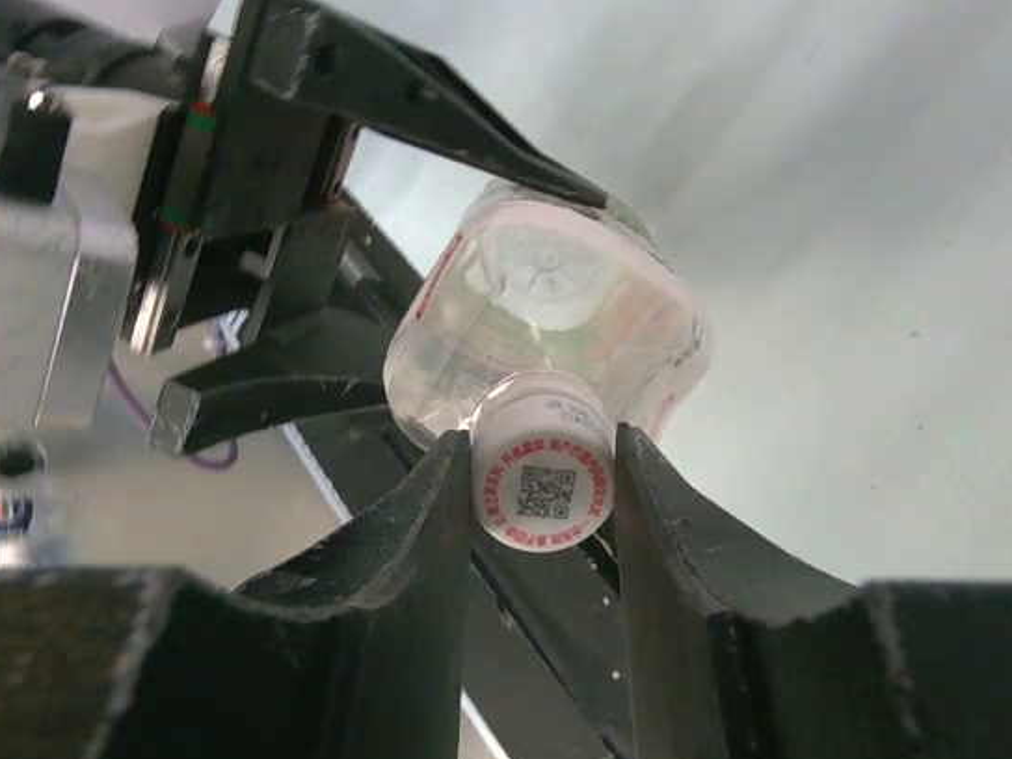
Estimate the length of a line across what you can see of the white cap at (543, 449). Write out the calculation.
Real size ~ 3.7 cm
Edges: (543, 372), (543, 551)
Size in pixels = 551 - 372 = 179 px
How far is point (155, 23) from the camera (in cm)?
64.8
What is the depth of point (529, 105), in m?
0.441
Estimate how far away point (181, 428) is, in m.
0.183
